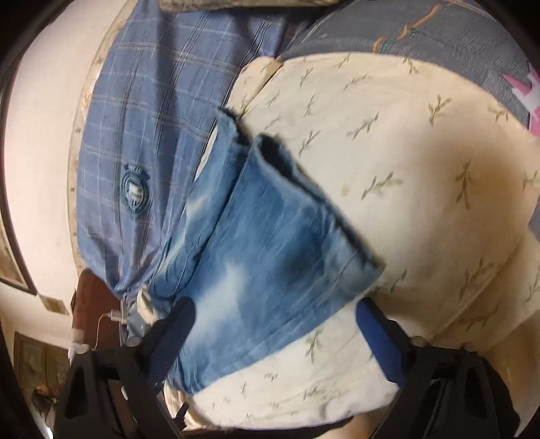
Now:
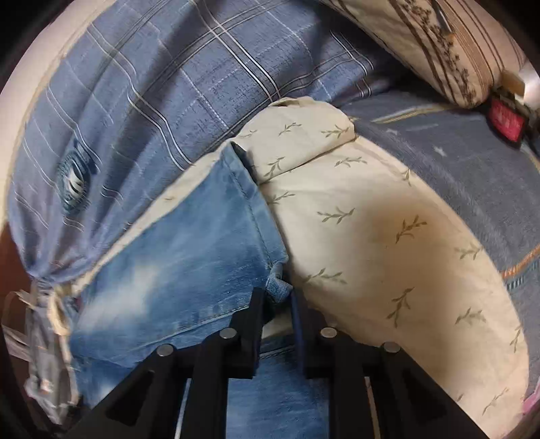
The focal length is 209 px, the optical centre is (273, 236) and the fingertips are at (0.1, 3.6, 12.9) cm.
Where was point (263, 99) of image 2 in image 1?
[232, 77]
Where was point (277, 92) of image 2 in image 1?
[238, 68]
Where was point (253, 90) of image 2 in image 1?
[223, 75]
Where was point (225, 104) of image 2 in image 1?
[212, 92]
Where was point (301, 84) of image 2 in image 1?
[251, 56]
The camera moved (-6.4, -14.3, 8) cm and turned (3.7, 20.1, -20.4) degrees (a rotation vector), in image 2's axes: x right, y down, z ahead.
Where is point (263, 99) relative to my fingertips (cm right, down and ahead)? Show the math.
In image 1: (232, 77)
Lens distortion: too large to triangulate
Depth ≈ 22.7 cm
Right of the camera ≈ -1.4 cm
Down from the camera ≈ -17.8 cm
From the fingertips = (right, down, depth) - fingertips = (-1.4, -17.8, 22.7) - (0.1, 3.6, 12.9) = (-1.5, -21.4, 9.8) cm
Would closing now pinch that exact spot? no
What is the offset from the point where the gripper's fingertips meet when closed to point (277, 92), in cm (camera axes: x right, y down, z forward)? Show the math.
In image 1: (238, 68)
Lens distortion: too large to triangulate
Depth ≈ 22.5 cm
Right of the camera ≈ 0.6 cm
Down from the camera ≈ -18.9 cm
From the fingertips = (right, down, depth) - fingertips = (0.6, -18.9, 22.5) - (0.1, 3.6, 12.9) = (0.5, -22.5, 9.6) cm
Would closing now pinch that exact spot? no
